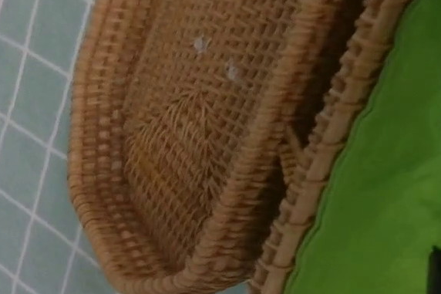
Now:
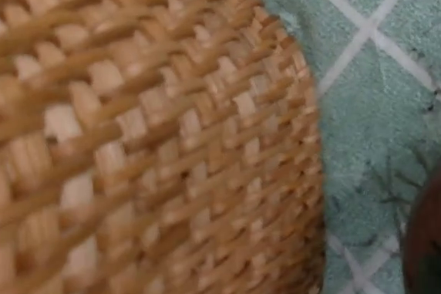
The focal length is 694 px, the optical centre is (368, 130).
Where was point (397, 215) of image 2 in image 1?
out of view
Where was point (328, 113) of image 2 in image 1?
out of view
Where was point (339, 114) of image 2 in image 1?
out of view
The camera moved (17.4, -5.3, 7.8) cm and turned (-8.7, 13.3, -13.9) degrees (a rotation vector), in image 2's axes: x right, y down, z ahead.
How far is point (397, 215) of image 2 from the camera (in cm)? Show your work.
Match in image 1: out of view, so can't triangulate
Estimated depth ~ 17.2 cm
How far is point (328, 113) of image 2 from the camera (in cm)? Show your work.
Match in image 1: out of view, so can't triangulate
Estimated depth ~ 17.3 cm
